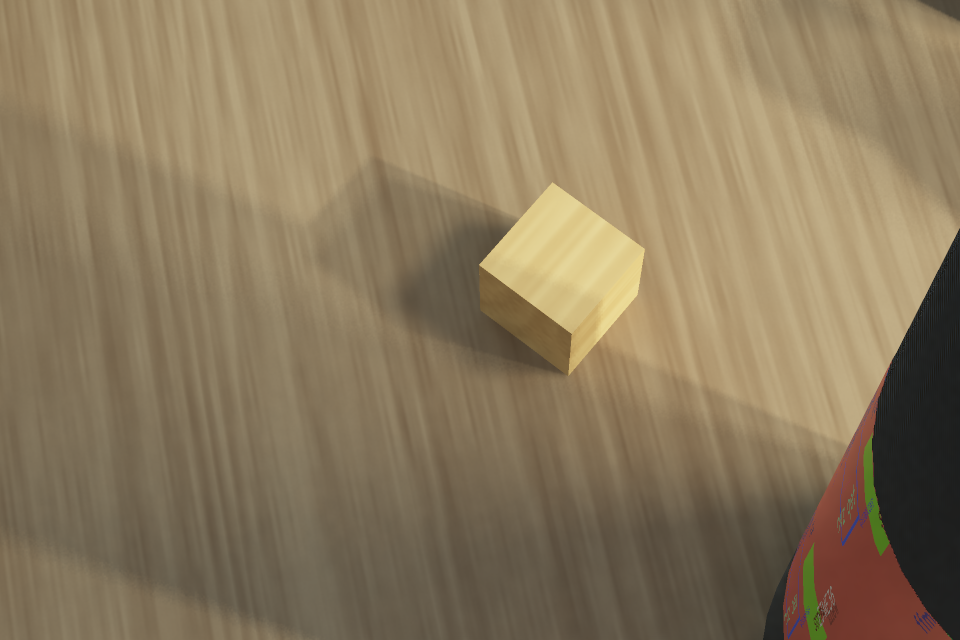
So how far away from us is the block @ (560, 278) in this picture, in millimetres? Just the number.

484

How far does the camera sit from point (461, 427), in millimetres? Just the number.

501

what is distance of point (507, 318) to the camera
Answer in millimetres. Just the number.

503

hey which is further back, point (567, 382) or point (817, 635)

point (567, 382)

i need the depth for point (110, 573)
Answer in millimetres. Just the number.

487

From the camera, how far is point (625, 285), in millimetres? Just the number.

495

